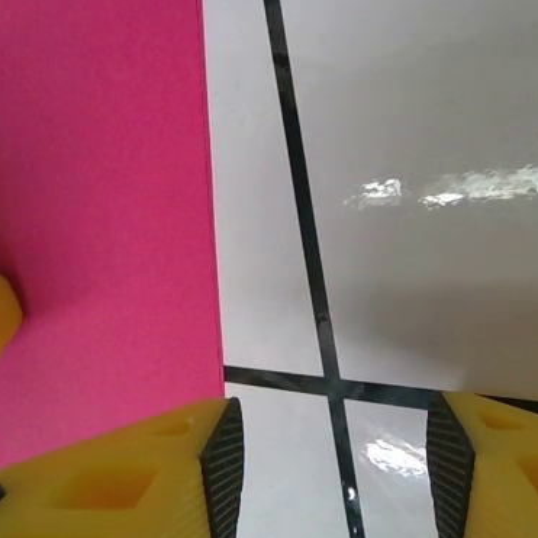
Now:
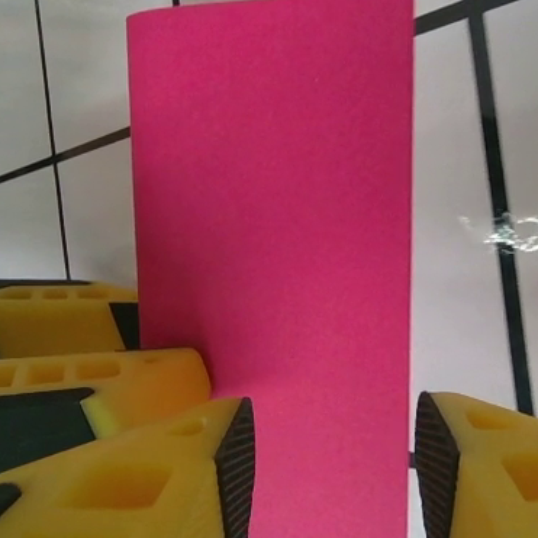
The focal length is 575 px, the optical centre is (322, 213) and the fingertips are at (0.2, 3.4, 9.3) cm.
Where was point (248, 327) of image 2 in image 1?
[60, 244]
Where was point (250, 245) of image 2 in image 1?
[53, 155]
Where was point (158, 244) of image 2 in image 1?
out of view
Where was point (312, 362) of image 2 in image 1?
[124, 281]
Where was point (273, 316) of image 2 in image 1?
[83, 231]
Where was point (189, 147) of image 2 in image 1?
out of view
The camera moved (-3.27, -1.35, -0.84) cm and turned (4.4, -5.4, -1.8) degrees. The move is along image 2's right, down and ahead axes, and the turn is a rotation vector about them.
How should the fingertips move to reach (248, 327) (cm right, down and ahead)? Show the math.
In image 1: (60, 244)
Lens distortion: small
Without the rotation = (60, 244) rotated by (-4.4, 5.4, 1.8) degrees = (120, 279)
Disparity in x = 120 - 248 = -128 px
Pixels from centre = 120 - 322 = -202 px
Depth = (focal length * move right - pixels from centre * move ahead) / disparity = (575 * (-3.27) - (-202) * (-0.84)) / (-128) = (-1880.25 - 169.68) / (-128) = -2049.93 / (-128) = 16.0 cm
Right of the camera = (x - centre x) * depth / focal length = (248 - 322) * 16.0 / 575 = -2.1 cm
Down from the camera = (y - centre y) * depth / focal length = (327 - 213) * 16.0 / 575 = 3.2 cm
Offset = (right, down, depth) - fingertips = (-2.1, 3.2, 16.0) - (0.2, 3.4, 9.3) = (-2.3, -0.2, 6.7) cm
If I closed now, would that point be between the fingertips? no
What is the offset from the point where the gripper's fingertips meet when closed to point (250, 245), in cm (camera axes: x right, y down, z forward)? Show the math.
In image 1: (53, 155)
Lens distortion: small
Without the rotation = (53, 155) rotated by (-4.4, 5.4, 1.8) degrees = (119, 194)
Disparity in x = 119 - 250 = -131 px
Pixels from centre = 119 - 322 = -203 px
Depth = (focal length * move right - pixels from centre * move ahead) / disparity = (575 * (-3.27) - (-203) * (-0.84)) / (-131) = (-1880.25 - 170.52) / (-131) = -2050.77 / (-131) = 15.7 cm
Right of the camera = (x - centre x) * depth / focal length = (250 - 322) * 15.7 / 575 = -2.0 cm
Down from the camera = (y - centre y) * depth / focal length = (245 - 213) * 15.7 / 575 = 0.9 cm
Offset = (right, down, depth) - fingertips = (-2.0, 0.9, 15.7) - (0.2, 3.4, 9.3) = (-2.2, -2.5, 6.4) cm
If I closed now, would that point be between the fingertips? no
